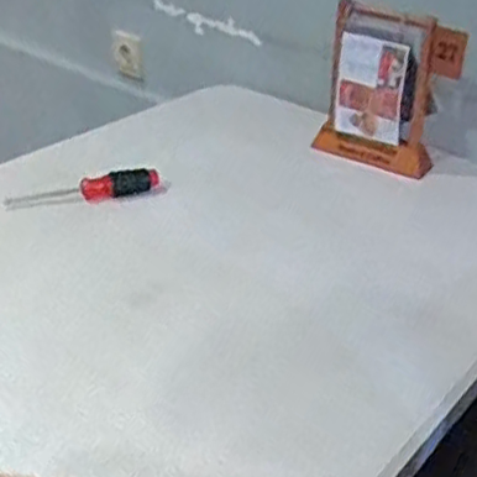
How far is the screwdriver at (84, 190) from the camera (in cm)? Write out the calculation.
Edge pixels: (3, 203), (160, 178)
Actual span parallel to the image plane ≈ 21.0 cm
Span in pixels = √((160 - 3)² + (203 - 178)²) = 159 px
Focal length ≈ 780 px
Depth = focal length · actual span / span in pixels = 780 · 21.0 / 159 = 103.0 cm
